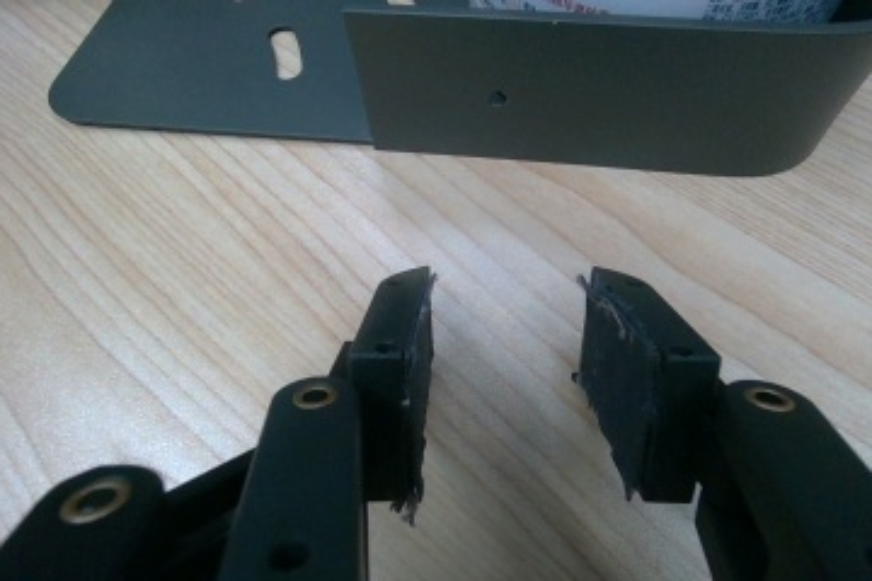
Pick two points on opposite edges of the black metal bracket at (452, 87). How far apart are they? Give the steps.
True span: about 21.3 cm
Opposite edges: (52, 87), (856, 87)
Span in pixels = 856 - 52 = 804 px
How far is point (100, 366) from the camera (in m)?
0.115
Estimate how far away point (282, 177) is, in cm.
13.9
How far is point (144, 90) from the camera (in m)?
0.155
